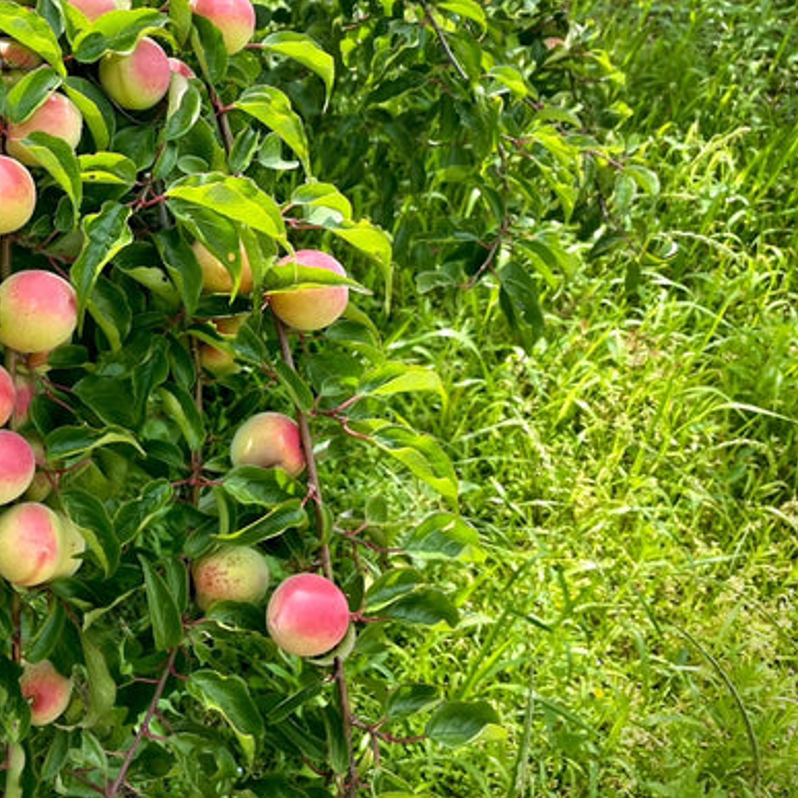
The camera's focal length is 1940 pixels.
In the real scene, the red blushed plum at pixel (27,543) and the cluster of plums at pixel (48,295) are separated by 13 cm, point to point.
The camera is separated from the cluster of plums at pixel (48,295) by 99 cm.
